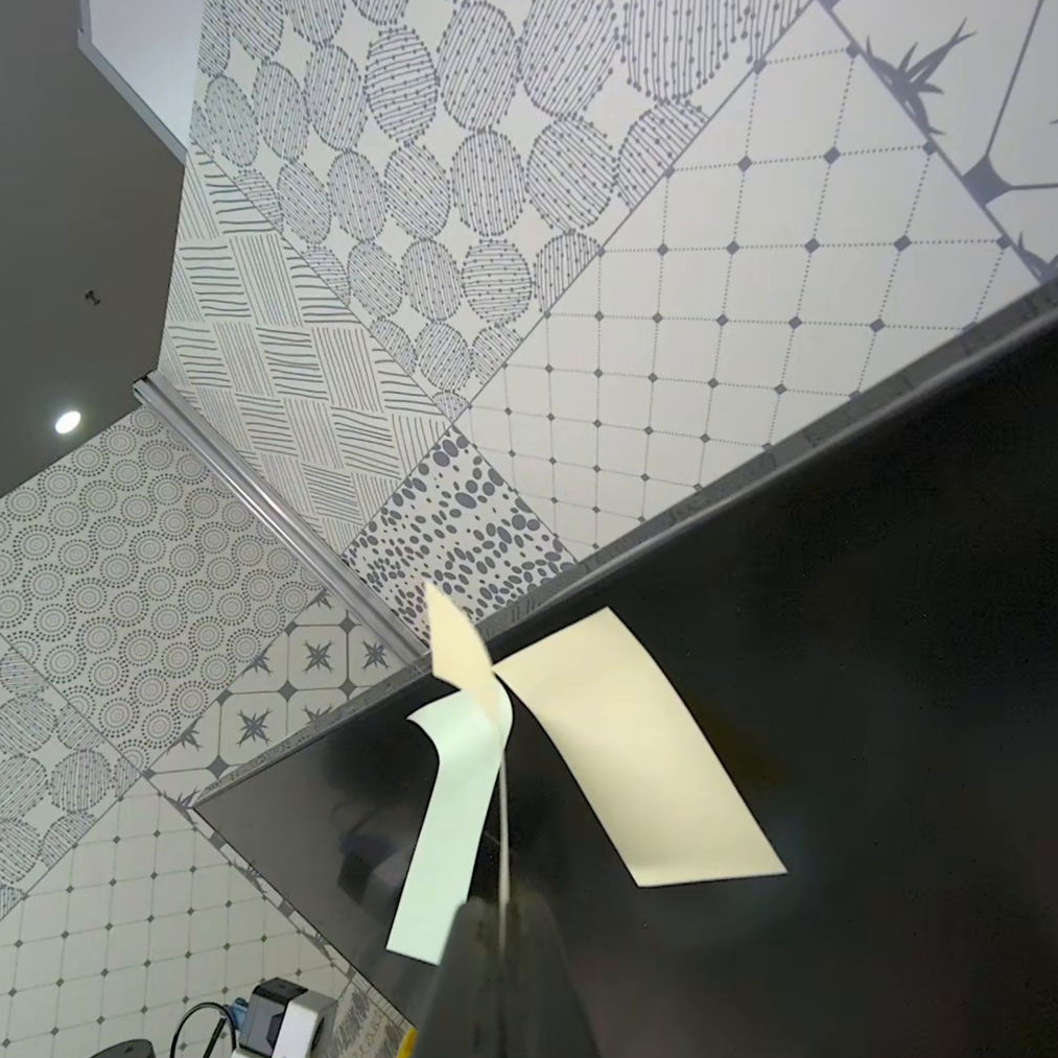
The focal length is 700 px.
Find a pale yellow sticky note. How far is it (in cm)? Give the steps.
Location: (665, 800)
Edge pixels: (553, 634), (718, 879)
Apparent span = √((718 − 553)² + (879 − 634)²) = 295 px
True span ≈ 7.7 cm
Distance = focal length × true span ÷ apparent span = 700 × 7.7 ÷ 295 = 18.3 cm
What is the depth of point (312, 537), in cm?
100.0
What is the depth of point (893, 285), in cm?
38.1
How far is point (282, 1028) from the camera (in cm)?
41.5
